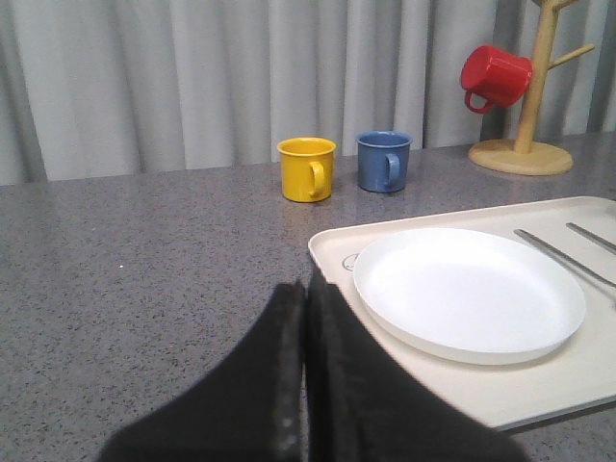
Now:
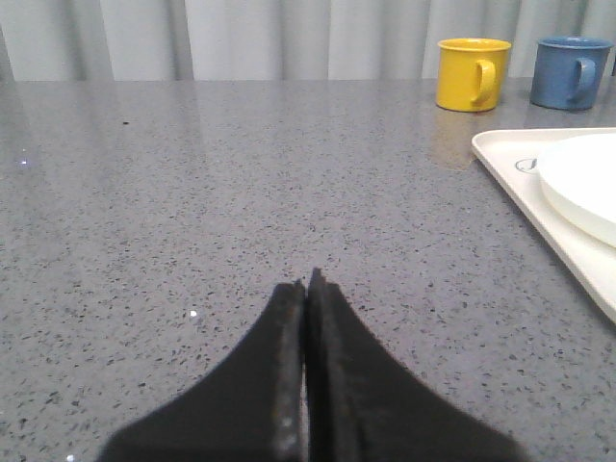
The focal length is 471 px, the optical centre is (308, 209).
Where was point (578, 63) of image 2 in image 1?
[387, 158]
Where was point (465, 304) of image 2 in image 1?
hidden
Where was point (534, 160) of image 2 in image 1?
[356, 256]
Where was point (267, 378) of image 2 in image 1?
on the gripper
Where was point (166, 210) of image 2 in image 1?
[33, 363]
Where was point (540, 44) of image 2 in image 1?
[359, 142]
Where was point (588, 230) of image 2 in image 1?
[388, 331]
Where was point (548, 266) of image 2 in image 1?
hidden
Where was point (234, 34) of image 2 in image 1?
[86, 135]
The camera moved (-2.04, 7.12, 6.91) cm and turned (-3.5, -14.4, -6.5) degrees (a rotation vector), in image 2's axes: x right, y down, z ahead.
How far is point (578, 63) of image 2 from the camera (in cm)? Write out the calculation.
In image 1: (387, 158)
Lens distortion: small
Corrected for the turn = (387, 158) rotated by (3.5, 14.4, 6.5) degrees = (526, 141)
Parallax in y = 141 − 63 = 78 px
Pixels from centre = 141 − 209 = -68 px
Depth = (focal length × move down − pixels from centre × move ahead) / parallax = (471 × 7.12 − (-68) × 6.91) / 78 = (3353.52 − (-469.88)) / 78 = 3823.4 / 78 = 49.0 cm
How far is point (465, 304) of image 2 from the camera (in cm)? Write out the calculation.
In image 1: hidden, so can't triangulate
Depth by eye ≈ 22.9 cm
